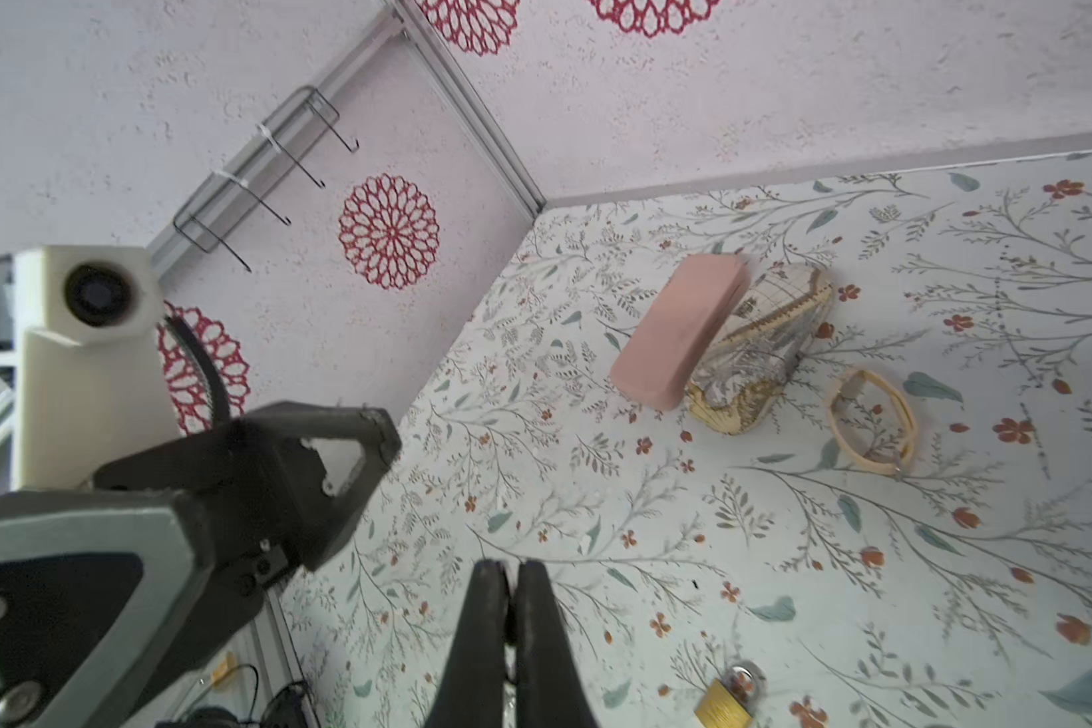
Suppose you stand behind the camera facing the same way. Which shoulder, right or left, is the patterned case located at (x=748, y=364) closer to?
Answer: Right
If someone blew on the patterned case located at (x=748, y=364) from the side facing away from the middle of the photo, which way would it drift in the image, right or left?
Answer: Left
